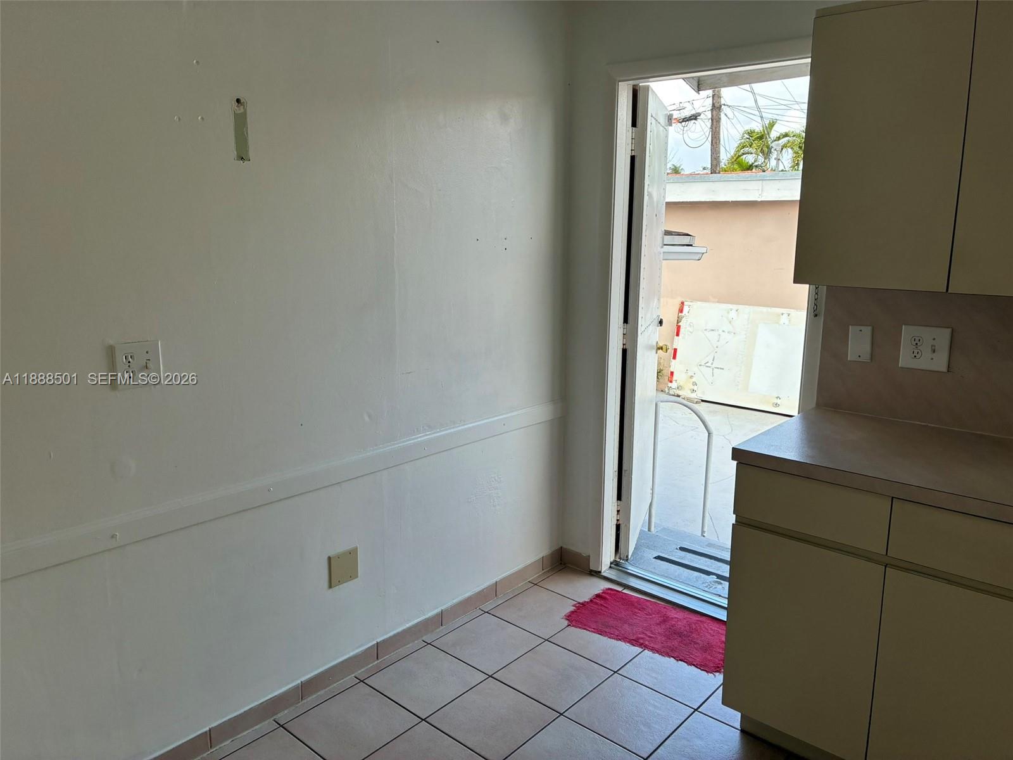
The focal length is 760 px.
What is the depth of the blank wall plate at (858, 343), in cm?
247.3
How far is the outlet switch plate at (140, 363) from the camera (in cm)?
194.4
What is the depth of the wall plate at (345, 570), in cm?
253.8
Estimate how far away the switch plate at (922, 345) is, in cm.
234.4
